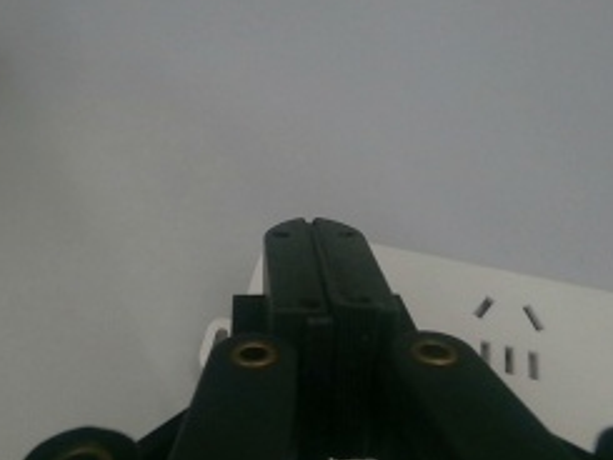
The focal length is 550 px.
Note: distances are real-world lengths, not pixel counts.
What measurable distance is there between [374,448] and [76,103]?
0.208m

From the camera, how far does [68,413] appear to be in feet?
0.521

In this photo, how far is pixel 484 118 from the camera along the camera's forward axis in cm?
24.9

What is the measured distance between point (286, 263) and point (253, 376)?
27 millimetres

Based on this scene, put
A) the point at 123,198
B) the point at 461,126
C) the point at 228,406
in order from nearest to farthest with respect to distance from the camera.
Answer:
the point at 228,406 → the point at 123,198 → the point at 461,126

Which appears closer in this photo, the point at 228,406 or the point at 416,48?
the point at 228,406

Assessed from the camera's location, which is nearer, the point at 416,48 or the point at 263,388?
the point at 263,388

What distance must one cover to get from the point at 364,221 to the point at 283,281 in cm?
13.0

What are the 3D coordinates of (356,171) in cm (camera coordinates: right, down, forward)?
(2.0, -2.4, 22.5)

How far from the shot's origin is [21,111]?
8.86 inches

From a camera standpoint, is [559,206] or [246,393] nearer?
[246,393]

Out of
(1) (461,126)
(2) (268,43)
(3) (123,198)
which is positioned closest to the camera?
(3) (123,198)

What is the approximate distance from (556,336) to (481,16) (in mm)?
197

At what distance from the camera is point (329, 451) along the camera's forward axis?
77 millimetres

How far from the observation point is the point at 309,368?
0.249ft

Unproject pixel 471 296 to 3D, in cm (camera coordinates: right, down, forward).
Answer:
(4.7, 1.9, 16.1)

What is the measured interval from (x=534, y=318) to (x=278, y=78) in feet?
0.502

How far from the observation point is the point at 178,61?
0.252 metres

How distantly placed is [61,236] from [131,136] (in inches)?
2.15

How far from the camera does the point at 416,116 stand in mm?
246

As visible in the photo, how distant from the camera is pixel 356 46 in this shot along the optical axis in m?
0.270

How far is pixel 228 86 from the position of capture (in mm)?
246

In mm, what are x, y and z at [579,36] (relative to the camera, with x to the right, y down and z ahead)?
(137, -99, 290)
